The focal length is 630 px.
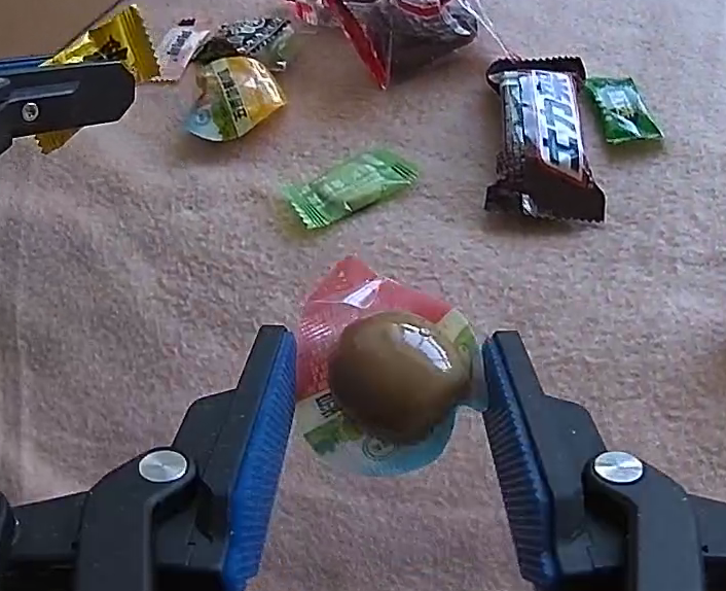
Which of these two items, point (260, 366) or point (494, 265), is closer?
point (260, 366)

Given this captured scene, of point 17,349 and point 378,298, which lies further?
point 17,349

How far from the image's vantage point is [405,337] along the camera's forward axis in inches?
4.44

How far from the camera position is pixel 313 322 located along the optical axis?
0.402 ft

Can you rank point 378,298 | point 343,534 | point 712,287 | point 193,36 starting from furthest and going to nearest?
point 193,36 → point 712,287 → point 343,534 → point 378,298

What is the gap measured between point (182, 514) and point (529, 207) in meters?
0.16

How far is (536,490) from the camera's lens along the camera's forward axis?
7.6 centimetres

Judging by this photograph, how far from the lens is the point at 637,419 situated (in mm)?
162

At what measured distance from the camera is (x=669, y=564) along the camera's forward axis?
2.35 inches

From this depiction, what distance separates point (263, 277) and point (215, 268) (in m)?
0.02

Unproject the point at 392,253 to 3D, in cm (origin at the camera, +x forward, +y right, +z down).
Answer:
(20.3, 0.9, -1.3)

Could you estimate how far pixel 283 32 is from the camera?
10.06 inches

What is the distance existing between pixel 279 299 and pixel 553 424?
4.84 inches

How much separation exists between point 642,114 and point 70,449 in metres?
0.24

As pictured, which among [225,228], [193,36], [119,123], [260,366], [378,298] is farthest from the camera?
[193,36]

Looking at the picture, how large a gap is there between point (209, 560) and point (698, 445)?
14.0 centimetres

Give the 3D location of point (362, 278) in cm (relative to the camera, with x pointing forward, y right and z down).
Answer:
(13.0, 0.0, -0.3)

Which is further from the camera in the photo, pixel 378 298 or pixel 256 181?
pixel 256 181

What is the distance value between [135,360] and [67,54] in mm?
96

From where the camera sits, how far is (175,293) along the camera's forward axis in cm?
19.9

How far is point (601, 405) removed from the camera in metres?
0.17

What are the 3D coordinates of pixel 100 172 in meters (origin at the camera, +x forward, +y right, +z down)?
(0.232, -0.104, -0.045)

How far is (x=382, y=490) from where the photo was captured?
0.16 metres
